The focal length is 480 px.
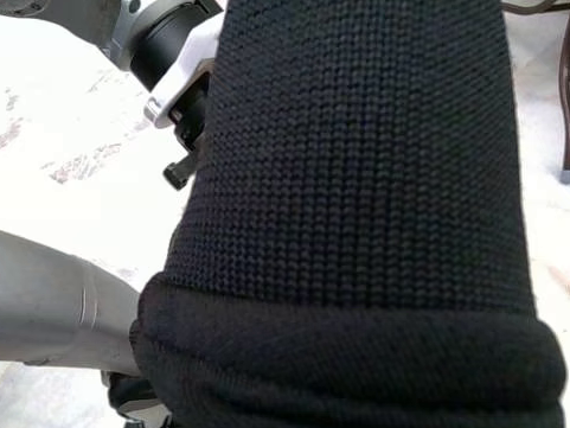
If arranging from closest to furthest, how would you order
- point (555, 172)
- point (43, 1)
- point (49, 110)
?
point (43, 1) → point (555, 172) → point (49, 110)

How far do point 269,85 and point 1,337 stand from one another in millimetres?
308

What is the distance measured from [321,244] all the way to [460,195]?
26 mm

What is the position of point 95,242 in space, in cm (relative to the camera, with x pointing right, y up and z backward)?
(-42.0, -6.3, -103.7)

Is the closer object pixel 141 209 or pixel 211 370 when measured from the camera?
pixel 211 370

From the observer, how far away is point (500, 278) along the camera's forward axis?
85mm

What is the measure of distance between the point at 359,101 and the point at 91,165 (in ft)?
4.003

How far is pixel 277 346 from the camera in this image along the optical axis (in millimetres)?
74

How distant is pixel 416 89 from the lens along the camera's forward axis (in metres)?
0.082

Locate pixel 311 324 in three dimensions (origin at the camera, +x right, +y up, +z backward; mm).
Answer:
(4, -17, -75)

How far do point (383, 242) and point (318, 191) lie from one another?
0.013 metres

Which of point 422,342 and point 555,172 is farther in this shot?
point 555,172

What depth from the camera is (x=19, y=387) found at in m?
0.882

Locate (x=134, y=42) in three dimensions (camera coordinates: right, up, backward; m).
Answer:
(-0.082, 0.094, -0.258)

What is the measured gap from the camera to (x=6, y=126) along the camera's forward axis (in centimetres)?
130.2

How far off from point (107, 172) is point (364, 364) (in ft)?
3.907

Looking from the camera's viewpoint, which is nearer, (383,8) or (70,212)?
(383,8)

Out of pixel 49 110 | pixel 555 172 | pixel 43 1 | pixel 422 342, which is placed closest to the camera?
pixel 422 342

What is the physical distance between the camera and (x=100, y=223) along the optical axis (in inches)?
42.07

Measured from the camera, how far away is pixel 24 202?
112.7cm

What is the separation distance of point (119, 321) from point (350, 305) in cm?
35.1

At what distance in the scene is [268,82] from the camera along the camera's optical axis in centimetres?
8.1

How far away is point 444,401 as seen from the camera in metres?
0.074
